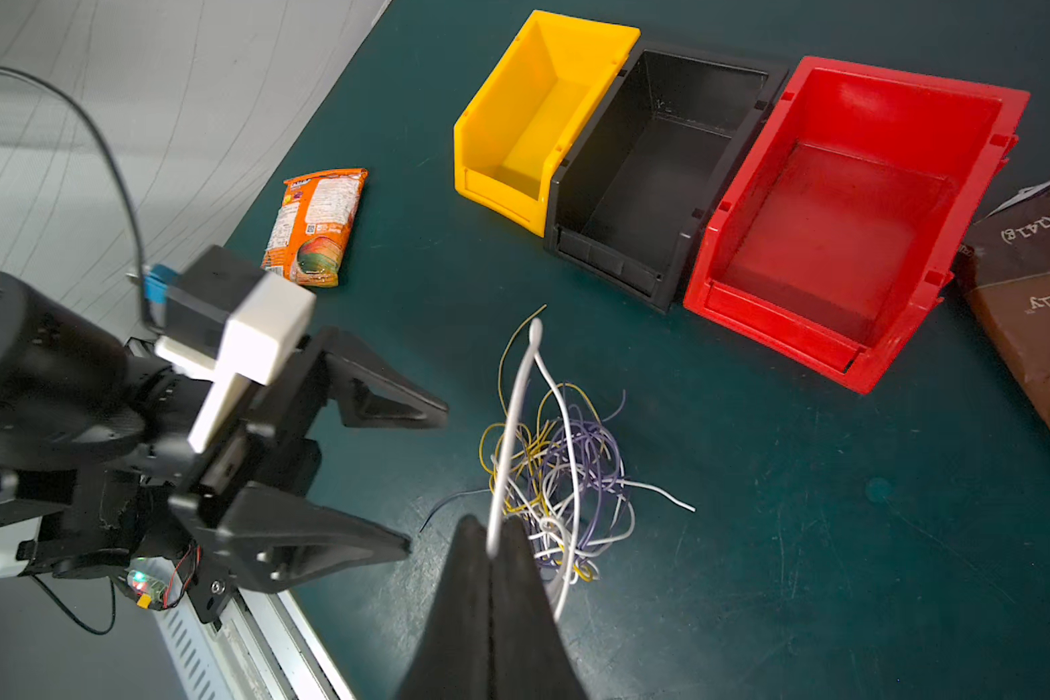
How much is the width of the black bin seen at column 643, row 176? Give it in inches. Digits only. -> 4.7
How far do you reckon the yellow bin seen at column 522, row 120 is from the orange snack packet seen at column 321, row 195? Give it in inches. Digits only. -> 10.6
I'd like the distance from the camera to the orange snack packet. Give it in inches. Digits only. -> 22.7
